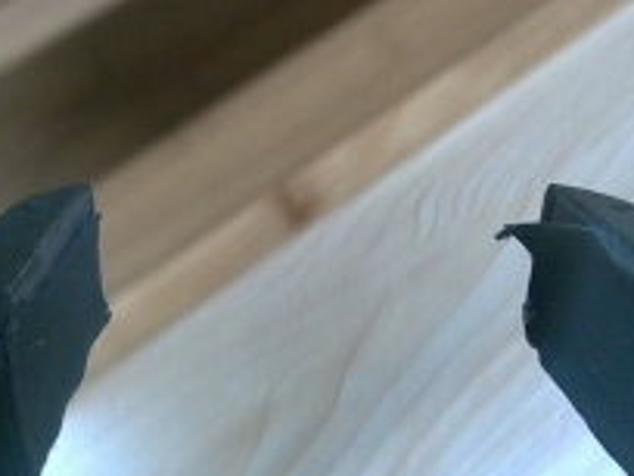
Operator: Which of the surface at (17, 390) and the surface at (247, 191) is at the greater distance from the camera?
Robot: surface at (247, 191)
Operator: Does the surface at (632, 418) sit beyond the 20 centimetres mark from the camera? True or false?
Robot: False.
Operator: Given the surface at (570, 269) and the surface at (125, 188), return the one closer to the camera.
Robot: surface at (570, 269)
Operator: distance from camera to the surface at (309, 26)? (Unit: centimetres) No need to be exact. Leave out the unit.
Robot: 33
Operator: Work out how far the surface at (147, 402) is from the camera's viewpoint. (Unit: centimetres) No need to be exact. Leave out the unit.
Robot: 26
